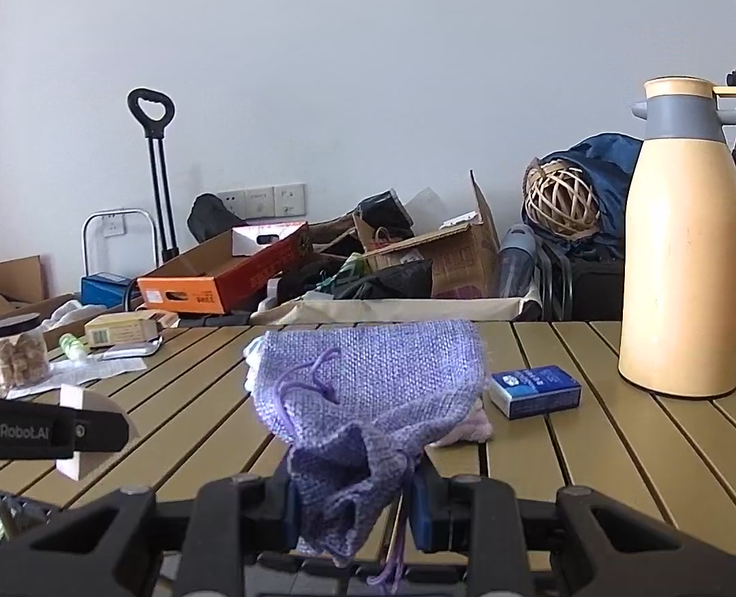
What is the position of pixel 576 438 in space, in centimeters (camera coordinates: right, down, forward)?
(17.3, 11.3, 38.4)

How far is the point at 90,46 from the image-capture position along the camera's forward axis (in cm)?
136.1

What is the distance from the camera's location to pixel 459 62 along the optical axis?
4.045 ft

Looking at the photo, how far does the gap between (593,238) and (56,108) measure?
1703mm

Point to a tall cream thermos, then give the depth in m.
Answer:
(685, 269), 0.410 m

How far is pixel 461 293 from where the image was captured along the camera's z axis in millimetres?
924

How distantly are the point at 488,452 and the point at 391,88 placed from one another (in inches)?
44.49

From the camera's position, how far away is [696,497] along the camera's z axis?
274mm

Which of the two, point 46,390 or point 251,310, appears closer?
point 46,390

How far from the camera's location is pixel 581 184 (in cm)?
109.5

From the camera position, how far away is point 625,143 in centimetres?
104.6

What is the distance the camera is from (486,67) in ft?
4.01

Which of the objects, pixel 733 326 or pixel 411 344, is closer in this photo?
pixel 411 344

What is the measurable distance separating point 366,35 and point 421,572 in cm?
133.5

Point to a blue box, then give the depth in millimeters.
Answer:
(535,391), 428 millimeters

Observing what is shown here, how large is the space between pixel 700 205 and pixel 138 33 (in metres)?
1.59

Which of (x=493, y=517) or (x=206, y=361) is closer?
(x=493, y=517)

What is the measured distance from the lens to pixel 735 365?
419mm

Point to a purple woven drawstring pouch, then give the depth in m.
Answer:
(369, 384), 0.139 m

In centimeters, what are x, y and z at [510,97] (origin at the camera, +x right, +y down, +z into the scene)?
(37.5, -53.4, 122.8)
